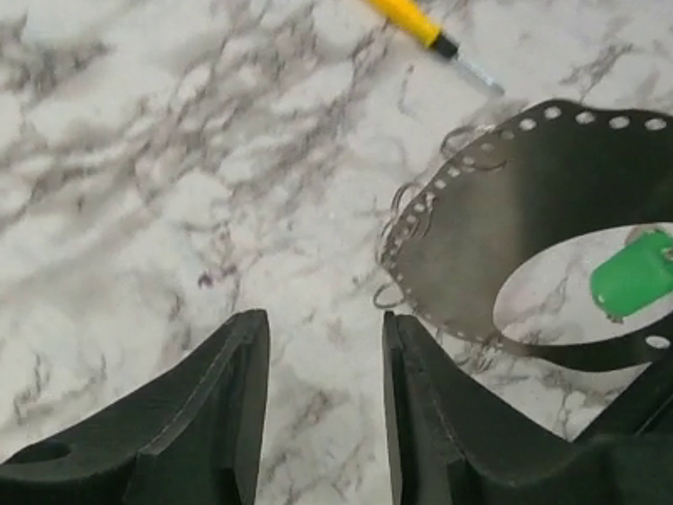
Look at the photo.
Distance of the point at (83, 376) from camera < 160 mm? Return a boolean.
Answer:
false
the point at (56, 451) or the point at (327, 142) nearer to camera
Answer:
the point at (56, 451)
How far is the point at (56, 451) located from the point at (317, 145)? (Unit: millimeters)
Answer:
around 384 mm
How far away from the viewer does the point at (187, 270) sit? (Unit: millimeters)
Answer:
around 389 mm
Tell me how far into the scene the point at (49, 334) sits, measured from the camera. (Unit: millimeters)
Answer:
around 355 mm
